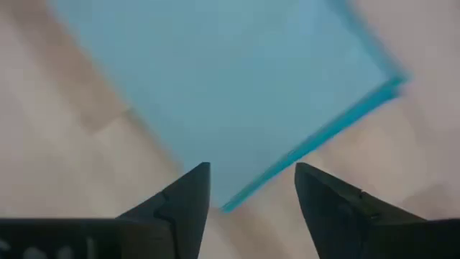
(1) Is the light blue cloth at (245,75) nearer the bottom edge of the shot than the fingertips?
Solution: no
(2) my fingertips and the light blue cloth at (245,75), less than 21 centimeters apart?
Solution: yes
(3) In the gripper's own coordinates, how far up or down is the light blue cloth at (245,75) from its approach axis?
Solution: 3.2 centimeters up
